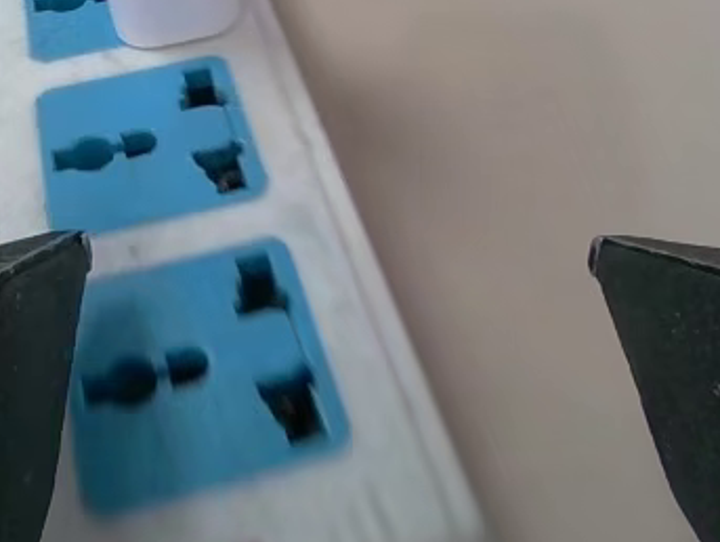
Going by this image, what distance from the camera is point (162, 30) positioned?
147mm

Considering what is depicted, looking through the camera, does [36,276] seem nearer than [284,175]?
Yes

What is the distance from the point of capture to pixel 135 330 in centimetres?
11.7

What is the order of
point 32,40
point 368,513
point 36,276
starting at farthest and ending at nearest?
1. point 32,40
2. point 368,513
3. point 36,276

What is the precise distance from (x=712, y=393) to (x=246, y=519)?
5.6 cm

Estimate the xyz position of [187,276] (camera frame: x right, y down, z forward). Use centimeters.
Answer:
(-2.6, 0.1, 12.3)

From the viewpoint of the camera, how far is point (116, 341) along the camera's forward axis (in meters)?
0.116

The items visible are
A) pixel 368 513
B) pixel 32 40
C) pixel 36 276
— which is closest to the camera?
pixel 36 276

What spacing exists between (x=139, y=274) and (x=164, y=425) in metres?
0.024

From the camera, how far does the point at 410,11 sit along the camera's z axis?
197 millimetres

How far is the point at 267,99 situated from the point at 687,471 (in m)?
0.090

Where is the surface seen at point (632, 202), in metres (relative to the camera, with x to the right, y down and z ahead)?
(0.053, -0.014, 0.168)

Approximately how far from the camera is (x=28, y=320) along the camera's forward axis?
0.078 meters

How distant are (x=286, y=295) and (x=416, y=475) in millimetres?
31

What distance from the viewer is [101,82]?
14.4 cm

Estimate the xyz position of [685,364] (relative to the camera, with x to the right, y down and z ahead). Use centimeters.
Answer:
(3.2, 0.9, 8.9)

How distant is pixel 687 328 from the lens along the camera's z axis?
88 mm

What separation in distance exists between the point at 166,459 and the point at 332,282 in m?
0.035

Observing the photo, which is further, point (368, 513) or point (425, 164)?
point (425, 164)

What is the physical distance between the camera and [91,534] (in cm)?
9.8

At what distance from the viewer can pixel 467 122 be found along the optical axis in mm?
178

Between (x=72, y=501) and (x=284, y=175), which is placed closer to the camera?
(x=72, y=501)

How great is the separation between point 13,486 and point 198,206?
6.5 cm
